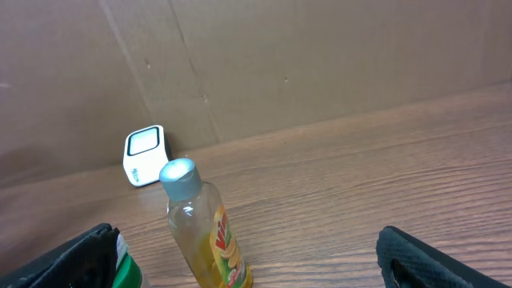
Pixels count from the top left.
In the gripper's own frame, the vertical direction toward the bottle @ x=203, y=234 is down.
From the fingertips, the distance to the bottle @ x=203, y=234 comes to 6 inches.
